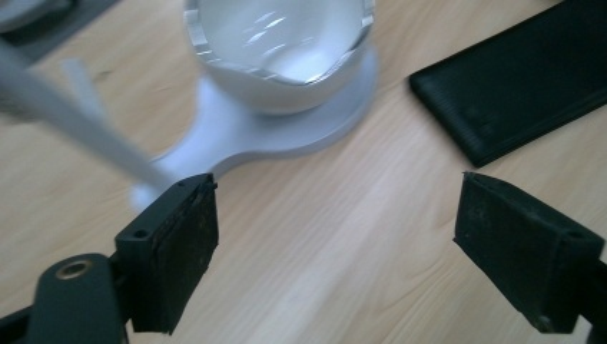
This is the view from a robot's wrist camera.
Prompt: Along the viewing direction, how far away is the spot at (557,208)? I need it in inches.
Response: Approximately 8.3 inches.

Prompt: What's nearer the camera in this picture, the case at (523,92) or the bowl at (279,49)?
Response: The case is closer to the camera.

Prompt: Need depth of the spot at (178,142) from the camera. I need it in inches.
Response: Approximately 11.4 inches.

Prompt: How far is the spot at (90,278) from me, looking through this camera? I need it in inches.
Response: 2.3 inches.

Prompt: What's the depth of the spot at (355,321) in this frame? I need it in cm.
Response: Close to 20.1 centimetres.

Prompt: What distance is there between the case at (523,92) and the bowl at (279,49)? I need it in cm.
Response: They're about 20.6 centimetres apart.

